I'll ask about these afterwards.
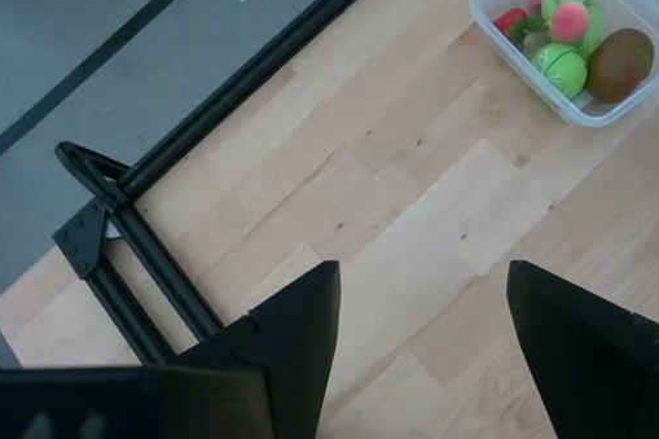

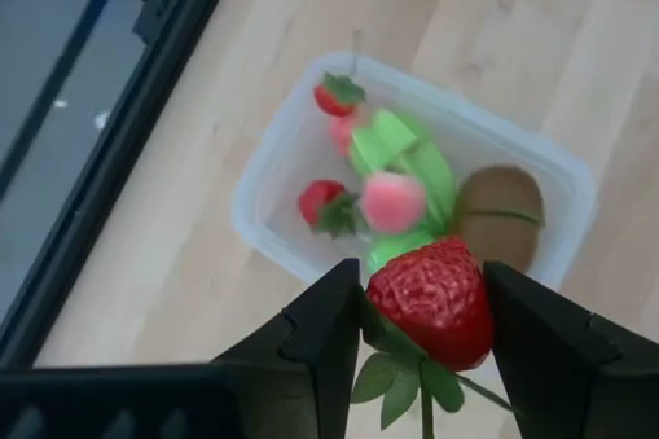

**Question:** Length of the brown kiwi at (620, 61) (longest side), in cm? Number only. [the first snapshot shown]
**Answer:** 6.6

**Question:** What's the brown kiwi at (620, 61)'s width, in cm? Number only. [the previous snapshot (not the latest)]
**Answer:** 4.6

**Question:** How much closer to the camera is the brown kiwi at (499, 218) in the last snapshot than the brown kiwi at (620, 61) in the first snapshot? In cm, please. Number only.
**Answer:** 14.2

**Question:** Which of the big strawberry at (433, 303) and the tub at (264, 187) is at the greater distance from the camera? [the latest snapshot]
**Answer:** tub

